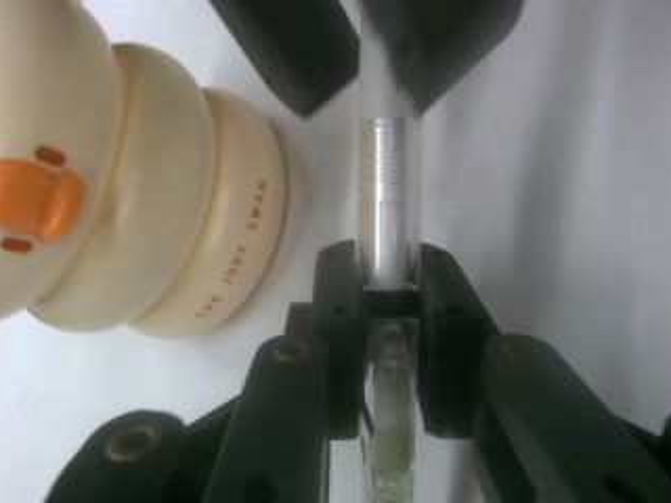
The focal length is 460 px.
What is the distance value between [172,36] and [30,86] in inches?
7.25

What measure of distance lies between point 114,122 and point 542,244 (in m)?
0.11

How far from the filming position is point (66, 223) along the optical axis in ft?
0.35

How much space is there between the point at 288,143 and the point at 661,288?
0.13 m

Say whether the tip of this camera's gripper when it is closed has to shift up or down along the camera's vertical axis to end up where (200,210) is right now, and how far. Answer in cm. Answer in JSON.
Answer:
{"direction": "up", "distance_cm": 1.9}

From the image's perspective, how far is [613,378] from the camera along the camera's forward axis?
0.10 meters

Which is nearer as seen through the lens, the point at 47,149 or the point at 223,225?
the point at 47,149

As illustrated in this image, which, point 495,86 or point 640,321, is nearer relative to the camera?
point 640,321

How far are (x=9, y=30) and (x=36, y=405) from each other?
9.76 inches

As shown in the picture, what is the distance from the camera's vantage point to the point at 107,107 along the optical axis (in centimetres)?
11.7

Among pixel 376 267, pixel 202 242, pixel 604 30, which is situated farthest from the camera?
pixel 202 242

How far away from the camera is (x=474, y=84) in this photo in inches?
5.24

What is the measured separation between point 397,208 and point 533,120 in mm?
62

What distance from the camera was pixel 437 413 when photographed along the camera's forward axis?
0.08 meters

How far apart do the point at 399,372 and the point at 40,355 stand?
28.7cm

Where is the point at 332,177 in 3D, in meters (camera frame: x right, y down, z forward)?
(-0.001, -0.026, 0.161)

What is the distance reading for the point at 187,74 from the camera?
5.81 inches

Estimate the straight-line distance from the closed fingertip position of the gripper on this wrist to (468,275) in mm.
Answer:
27

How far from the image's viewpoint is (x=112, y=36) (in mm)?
323

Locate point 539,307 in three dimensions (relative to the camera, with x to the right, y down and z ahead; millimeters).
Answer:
(50, 14, 110)

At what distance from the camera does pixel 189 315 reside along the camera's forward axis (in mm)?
157

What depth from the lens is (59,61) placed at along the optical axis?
10.9 cm

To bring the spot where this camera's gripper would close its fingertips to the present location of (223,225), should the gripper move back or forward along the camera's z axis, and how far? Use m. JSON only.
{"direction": "forward", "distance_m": 0.034}

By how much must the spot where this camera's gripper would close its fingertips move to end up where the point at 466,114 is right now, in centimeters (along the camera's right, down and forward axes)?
(2.8, -4.7, 2.1)

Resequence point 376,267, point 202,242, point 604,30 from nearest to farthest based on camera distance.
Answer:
point 376,267 → point 604,30 → point 202,242

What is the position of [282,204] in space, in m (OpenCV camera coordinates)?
(-0.019, -0.017, 0.163)

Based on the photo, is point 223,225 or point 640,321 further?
point 223,225
